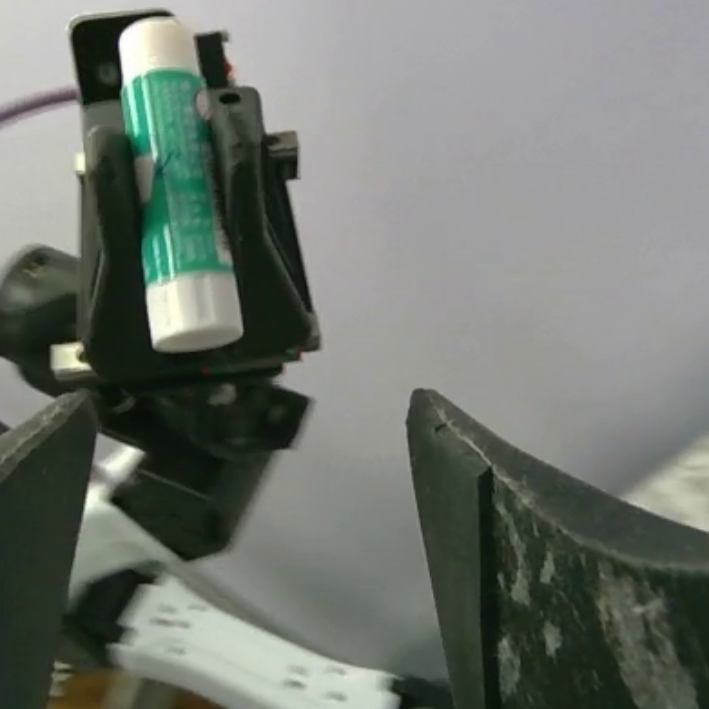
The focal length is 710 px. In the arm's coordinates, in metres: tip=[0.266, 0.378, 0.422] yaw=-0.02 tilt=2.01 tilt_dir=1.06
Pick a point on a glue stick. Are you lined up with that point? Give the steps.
Glue stick: at (189, 280)
Where the gripper would land if lowered straight down: (249, 406)
Offset right in the image: about 0.012 m (as if seen from straight overhead; perspective puts the point's pixel left of the landing spot)
Offset up in the image: about 0.000 m
Image right, in the arm's axes = (cos(yaw), sin(yaw)) = (cos(-0.02), sin(-0.02)) = (1.000, -0.020)
Image up, in the arm's axes = (-sin(yaw), cos(yaw)) = (0.020, 1.000)
Move = offset right * image right + offset up * image up = 0.012 * (1.000, -0.020) + 0.000 * (0.020, 1.000) = (0.012, 0.000) m
Goal = tip + move = (0.266, 0.378) + (0.012, 0.000) = (0.278, 0.378) m
Distance to move = sqrt(0.012^2 + 0.000^2) = 0.012 m
Lined up (within 0.02 m)? 0.012 < 0.02, so yes
